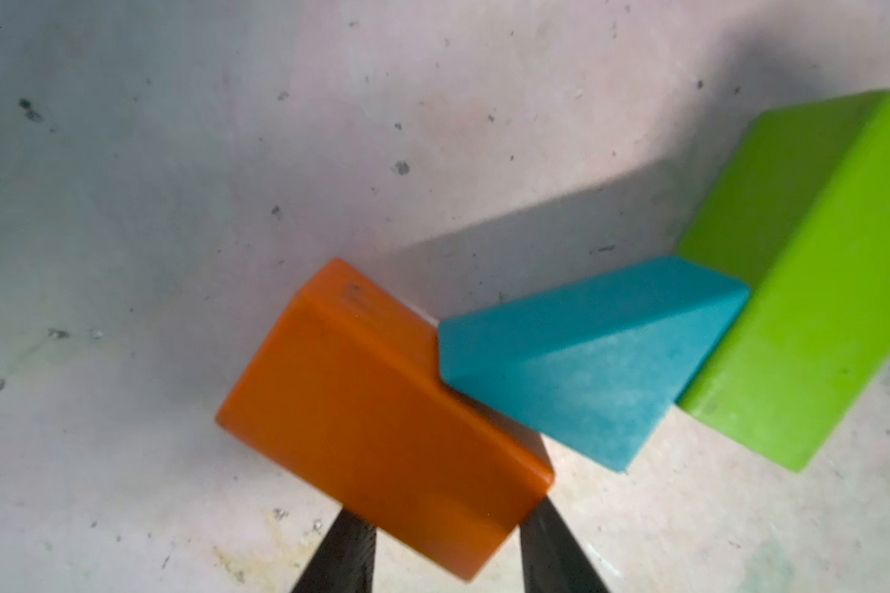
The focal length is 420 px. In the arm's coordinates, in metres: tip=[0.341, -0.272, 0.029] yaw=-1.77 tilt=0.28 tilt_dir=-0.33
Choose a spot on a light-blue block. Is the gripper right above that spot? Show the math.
Light-blue block: at (580, 358)
Spot straight below the gripper: (449, 485)
Offset right in the picture ≈ 0.023 m
Offset up in the picture ≈ 0.035 m
Picture right, in the arm's axes = (cos(yaw), sin(yaw)) = (cos(-1.77), sin(-1.77)) = (-0.198, -0.980)
Picture up, in the arm's axes = (-sin(yaw), cos(yaw)) = (0.980, -0.198)
Move = offset right * picture right + offset up * picture up = 0.023 * (-0.198, -0.980) + 0.035 * (0.980, -0.198) = (0.030, -0.029) m
Goal = tip + move = (0.341, -0.272) + (0.030, -0.029) = (0.371, -0.301) m
Length of the move = sqrt(0.030^2 + (-0.029)^2) = 0.042 m
Lined up (within 0.02 m)? 0.042 >= 0.02, so no
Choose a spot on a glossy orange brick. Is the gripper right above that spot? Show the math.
Glossy orange brick: at (436, 497)
Spot straight below the gripper: (449, 485)
Offset right in the picture ≈ -0.003 m
Offset up in the picture ≈ 0.010 m (measured in the arm's xy plane; from this camera angle, the point appears below the landing spot)
Picture right, in the arm's axes = (cos(yaw), sin(yaw)) = (cos(-1.77), sin(-1.77)) = (-0.198, -0.980)
Picture up, in the arm's axes = (-sin(yaw), cos(yaw)) = (0.980, -0.198)
Move = offset right * picture right + offset up * picture up = -0.003 * (-0.198, -0.980) + 0.010 * (0.980, -0.198) = (0.010, 0.001) m
Goal = tip + move = (0.341, -0.272) + (0.010, 0.001) = (0.351, -0.271) m
Length of the move = sqrt(0.010^2 + 0.001^2) = 0.010 m
Lined up (within 0.02 m)? 0.010 < 0.02, so yes
